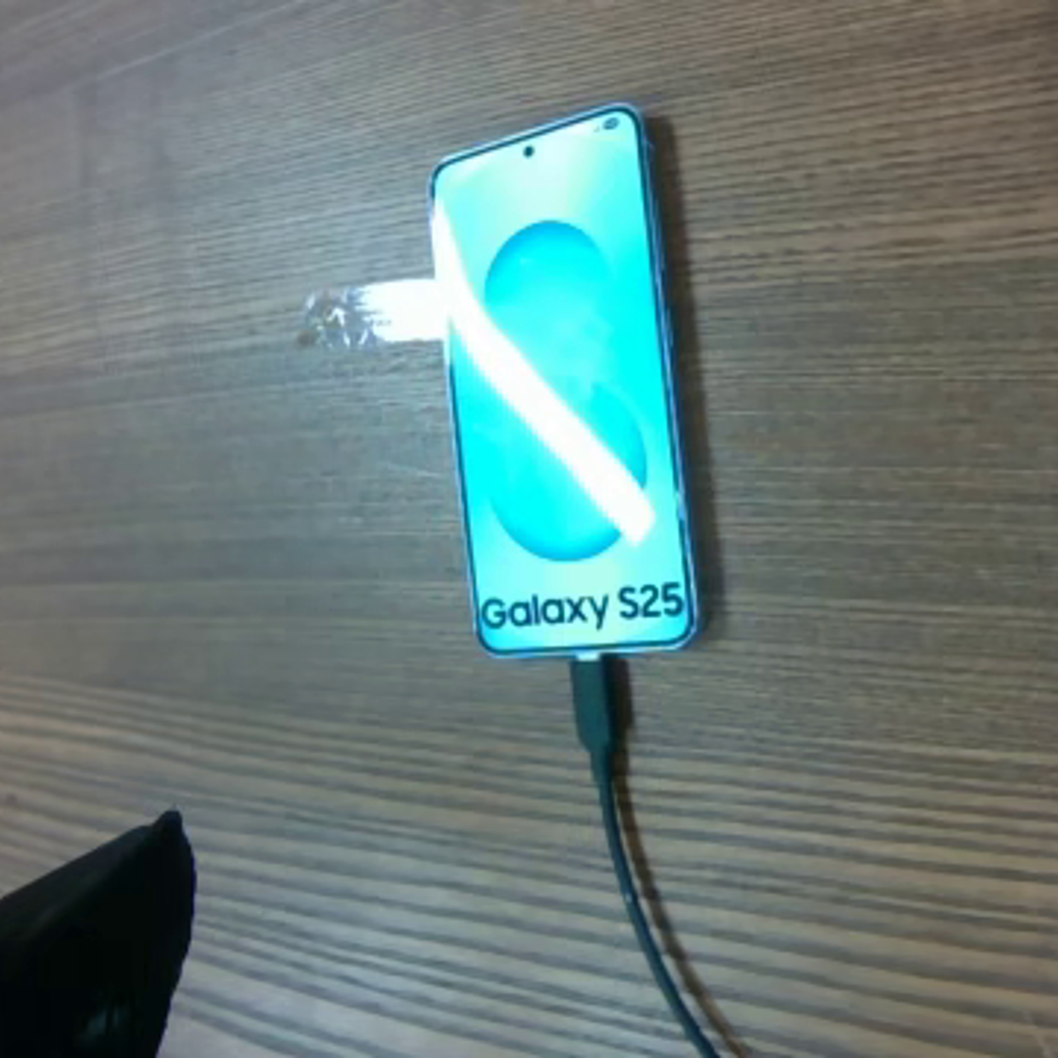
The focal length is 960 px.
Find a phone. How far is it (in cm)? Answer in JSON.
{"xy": [548, 230], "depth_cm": 26.5}
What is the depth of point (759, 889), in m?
0.254
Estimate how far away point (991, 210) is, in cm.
22.8
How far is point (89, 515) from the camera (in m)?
0.349
